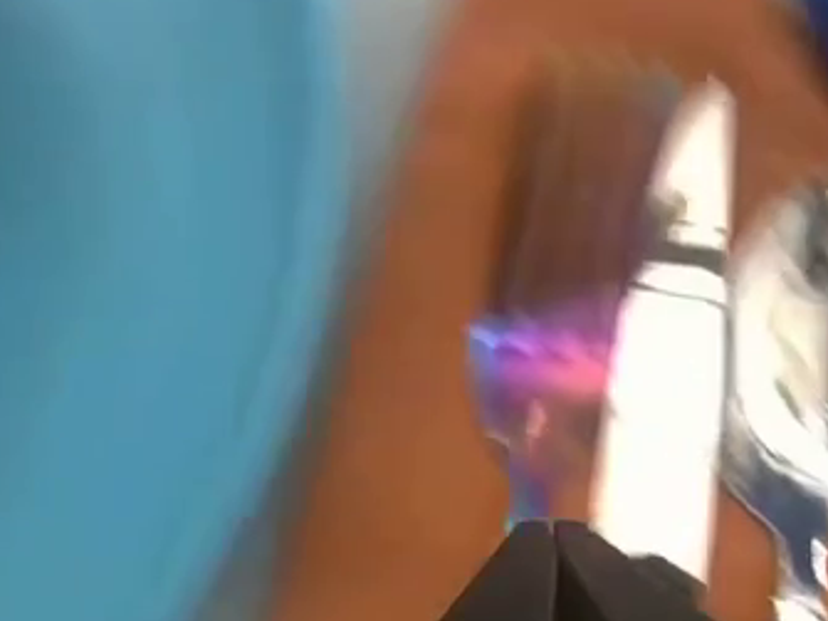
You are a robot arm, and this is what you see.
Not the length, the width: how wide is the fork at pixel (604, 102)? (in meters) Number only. 0.022
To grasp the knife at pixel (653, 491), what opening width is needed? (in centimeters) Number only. 1.8
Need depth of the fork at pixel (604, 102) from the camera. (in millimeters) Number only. 140
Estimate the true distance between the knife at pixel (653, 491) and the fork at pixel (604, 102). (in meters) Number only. 0.068
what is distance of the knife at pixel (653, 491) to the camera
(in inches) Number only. 5.1
